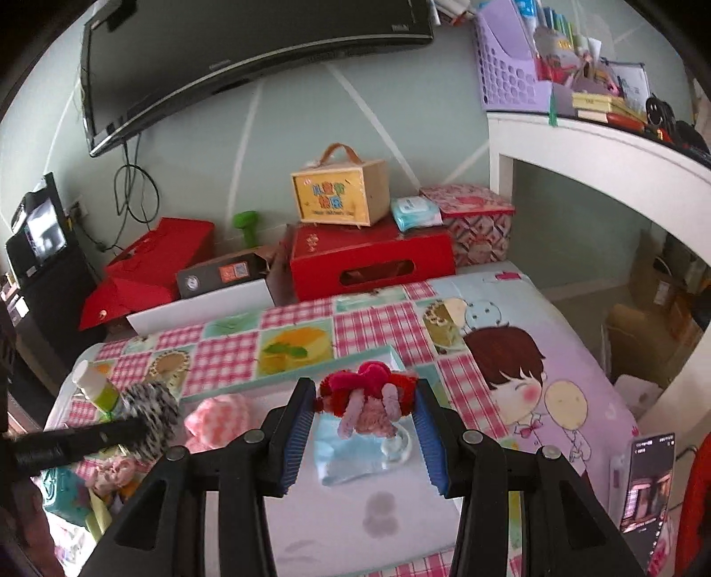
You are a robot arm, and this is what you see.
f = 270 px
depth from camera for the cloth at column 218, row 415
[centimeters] 22.8 centimetres
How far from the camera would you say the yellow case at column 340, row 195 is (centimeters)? 55.4 centimetres
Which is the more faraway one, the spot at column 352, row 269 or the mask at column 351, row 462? the spot at column 352, row 269
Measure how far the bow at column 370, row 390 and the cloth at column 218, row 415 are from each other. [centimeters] 19.5 centimetres
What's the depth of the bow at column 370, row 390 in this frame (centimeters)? 11.3 centimetres
